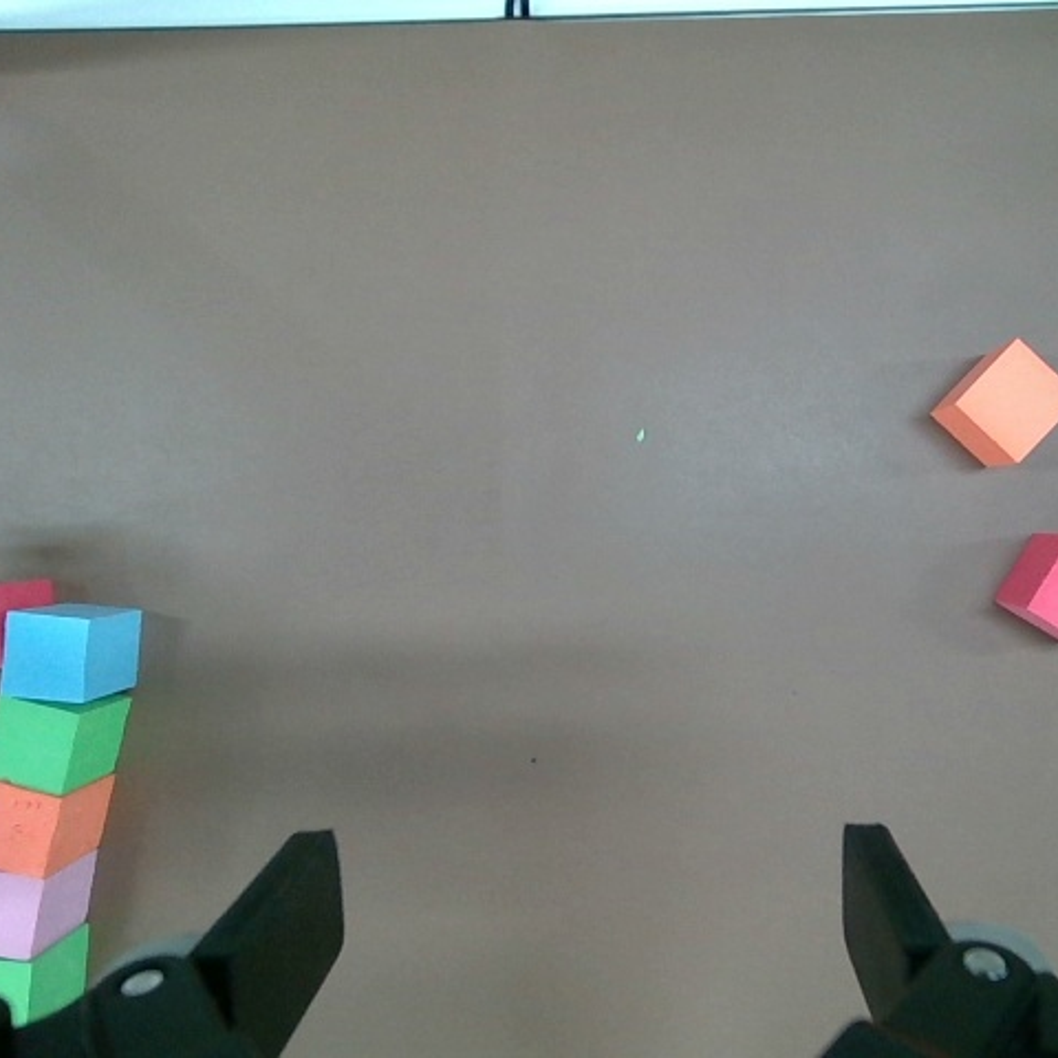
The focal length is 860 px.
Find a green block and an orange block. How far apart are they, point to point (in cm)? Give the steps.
Green block: pixel (54, 748), depth ≈ 58.5 cm
Orange block: pixel (1008, 402), depth ≈ 57.7 cm
Gap in the image plane ≈ 69.8 cm
Depth gap = 58.5 − 57.7 = 0.8 cm
Straight-line distance = √(gap in the image plane² + depth gap²) = √(69.8² + 0.8²) = 69.8 cm
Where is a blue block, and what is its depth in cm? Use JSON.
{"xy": [73, 651], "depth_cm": 58.8}
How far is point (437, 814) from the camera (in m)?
0.649
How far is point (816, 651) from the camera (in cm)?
64.2
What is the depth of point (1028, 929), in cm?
64.3
